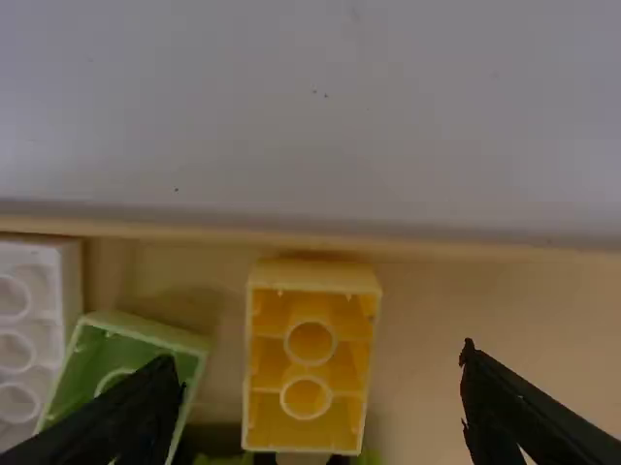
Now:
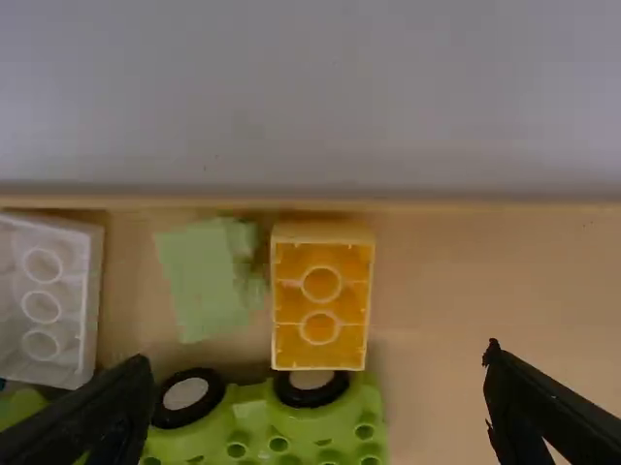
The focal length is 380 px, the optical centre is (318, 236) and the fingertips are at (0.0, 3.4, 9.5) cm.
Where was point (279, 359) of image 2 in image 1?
[251, 437]
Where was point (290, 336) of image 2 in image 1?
[267, 407]
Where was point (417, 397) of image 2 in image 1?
out of view
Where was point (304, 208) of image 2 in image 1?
[292, 246]
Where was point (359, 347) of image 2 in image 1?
[354, 424]
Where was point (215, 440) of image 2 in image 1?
out of view
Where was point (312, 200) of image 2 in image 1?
[304, 235]
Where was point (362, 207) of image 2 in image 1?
[365, 247]
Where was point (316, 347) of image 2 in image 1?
[300, 422]
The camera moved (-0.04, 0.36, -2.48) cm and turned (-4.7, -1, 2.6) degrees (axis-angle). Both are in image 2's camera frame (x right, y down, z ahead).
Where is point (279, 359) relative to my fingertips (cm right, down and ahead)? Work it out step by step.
In image 1: (251, 437)
Lens distortion: small
Without the rotation = (251, 437) rotated by (4.7, 1, -2.6) degrees = (268, 401)
Shift in y = 401 - 359 = 42 px
Pixels from centre = 401 - 236 = 165 px
Depth = (focal length · move down - pixels from centre · move ahead) / shift = (380 · 0.36 - 165 · (-2.48)) / 42 = (136.8 - (-409.2)) / 42 = 546 / 42 = 13.0 cm
Right of the camera = (x - centre x) · depth / focal length = (279 - 318) · 13.0 / 380 = -1.3 cm
Down from the camera = (y - centre y) · depth / focal length = (359 - 236) · 13.0 / 380 = 4.2 cm
Offset = (right, down, depth) - fingertips = (-1.3, 4.2, 13.0) - (0.0, 3.4, 9.5) = (-1.3, 0.8, 3.5) cm
Would closing now pinch that exact spot? no
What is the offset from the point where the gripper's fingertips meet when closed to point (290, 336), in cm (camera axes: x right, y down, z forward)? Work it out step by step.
In image 1: (267, 407)
Lens distortion: small
Without the rotation = (267, 407) rotated by (4.7, 1, -2.6) degrees = (282, 372)
Shift in y = 372 - 336 = 36 px
Pixels from centre = 372 - 236 = 136 px
Depth = (focal length · move down - pixels from centre · move ahead) / shift = (380 · 0.36 - 136 · (-2.48)) / 36 = (136.8 - (-337.28)) / 36 = 474.08 / 36 = 13.2 cm
Right of the camera = (x - centre x) · depth / focal length = (290 - 318) · 13.2 / 380 = -1.0 cm
Down from the camera = (y - centre y) · depth / focal length = (336 - 236) · 13.2 / 380 = 3.5 cm
Offset = (right, down, depth) - fingertips = (-1.0, 3.5, 13.2) - (0.0, 3.4, 9.5) = (-1.0, 0.1, 3.7) cm
Would closing now pinch that exact spot? no
